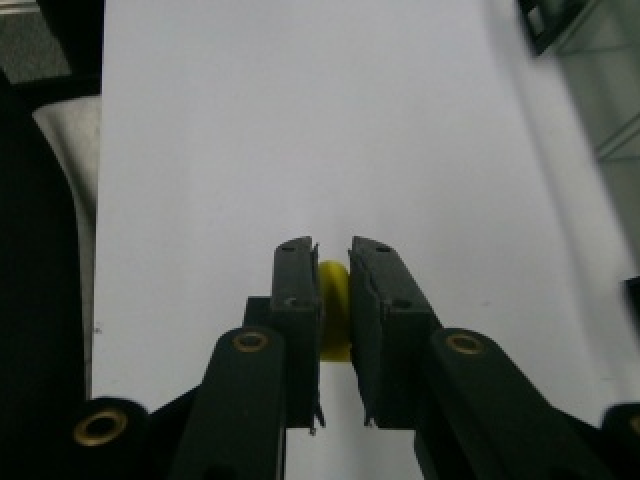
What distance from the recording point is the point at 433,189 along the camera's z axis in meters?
0.162

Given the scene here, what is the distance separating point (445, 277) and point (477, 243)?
17mm

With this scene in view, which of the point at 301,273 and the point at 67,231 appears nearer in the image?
the point at 301,273

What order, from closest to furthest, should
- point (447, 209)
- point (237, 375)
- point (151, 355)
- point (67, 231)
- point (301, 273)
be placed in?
point (237, 375), point (301, 273), point (151, 355), point (447, 209), point (67, 231)

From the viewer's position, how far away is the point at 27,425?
14.8cm

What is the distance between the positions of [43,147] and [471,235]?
195 mm

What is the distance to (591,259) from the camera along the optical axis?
156 millimetres

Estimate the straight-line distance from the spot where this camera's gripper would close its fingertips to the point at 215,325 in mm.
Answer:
52

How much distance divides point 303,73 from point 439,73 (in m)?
0.055

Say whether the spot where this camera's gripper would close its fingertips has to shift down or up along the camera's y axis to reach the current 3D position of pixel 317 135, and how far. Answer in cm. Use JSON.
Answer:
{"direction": "up", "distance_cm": 4.7}

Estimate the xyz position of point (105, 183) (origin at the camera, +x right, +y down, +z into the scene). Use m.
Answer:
(-0.081, -0.022, 0.158)

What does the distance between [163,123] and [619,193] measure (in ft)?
0.562

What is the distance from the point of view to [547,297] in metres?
0.151

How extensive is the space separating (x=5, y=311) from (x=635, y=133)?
23.1cm

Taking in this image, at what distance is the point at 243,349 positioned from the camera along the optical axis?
66 mm

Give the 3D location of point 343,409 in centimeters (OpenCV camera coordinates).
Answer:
(0.7, 5.3, 13.7)

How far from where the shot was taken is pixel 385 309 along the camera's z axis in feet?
0.237

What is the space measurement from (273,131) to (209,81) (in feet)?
0.118

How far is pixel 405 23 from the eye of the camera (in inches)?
7.34

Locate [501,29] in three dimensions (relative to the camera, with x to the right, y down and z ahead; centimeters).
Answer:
(7.5, -8.8, 18.7)

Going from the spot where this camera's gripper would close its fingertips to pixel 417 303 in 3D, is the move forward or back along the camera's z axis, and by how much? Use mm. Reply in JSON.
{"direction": "back", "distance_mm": 40}

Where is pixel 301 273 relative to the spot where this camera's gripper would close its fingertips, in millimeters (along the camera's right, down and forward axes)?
(-4, 0, -27)

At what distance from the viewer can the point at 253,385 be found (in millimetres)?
58

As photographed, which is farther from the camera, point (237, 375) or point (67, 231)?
point (67, 231)

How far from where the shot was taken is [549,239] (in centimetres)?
15.7

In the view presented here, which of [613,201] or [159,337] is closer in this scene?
[159,337]

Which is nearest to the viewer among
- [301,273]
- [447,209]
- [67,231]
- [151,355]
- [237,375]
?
[237,375]
